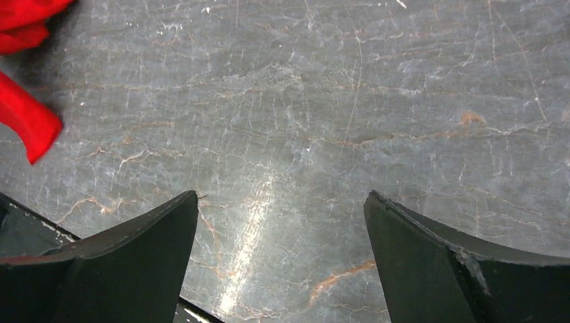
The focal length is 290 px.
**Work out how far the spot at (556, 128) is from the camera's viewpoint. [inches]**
10 in

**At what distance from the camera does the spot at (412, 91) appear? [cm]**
28 cm

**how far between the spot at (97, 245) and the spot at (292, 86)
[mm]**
271 mm

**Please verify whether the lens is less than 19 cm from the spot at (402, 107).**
Nope

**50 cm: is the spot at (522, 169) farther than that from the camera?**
Nope

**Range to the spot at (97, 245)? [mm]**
78 mm

